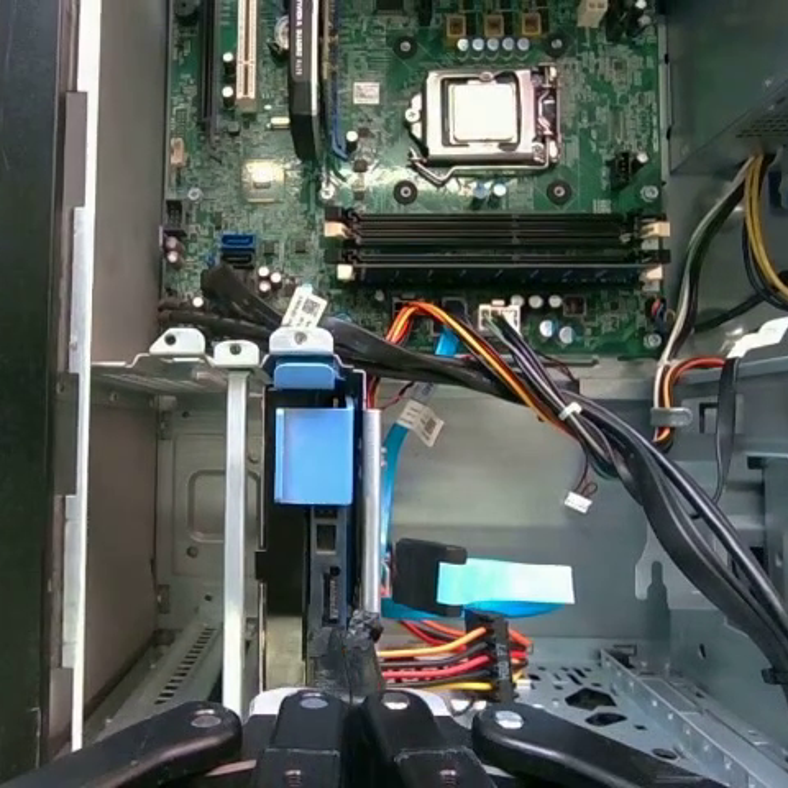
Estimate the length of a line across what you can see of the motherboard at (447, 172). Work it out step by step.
Physical span ≈ 24.1 cm
Endpoints: (168, 164), (660, 179)
Span in the image = √((660 − 168)² + (179 − 164)²) = 492 px
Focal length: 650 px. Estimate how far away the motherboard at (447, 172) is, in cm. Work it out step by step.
Depth = focal length × physical span ÷ span in the image = 650 × 24.1 ÷ 492 = 31.8 cm
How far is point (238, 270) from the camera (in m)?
0.310
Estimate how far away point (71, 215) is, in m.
0.171
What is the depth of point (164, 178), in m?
0.324
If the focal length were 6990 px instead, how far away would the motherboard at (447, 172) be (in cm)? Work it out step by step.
Depth = focal length × physical span ÷ span in the image = 6990 × 24.1 ÷ 492 = 342.4 cm
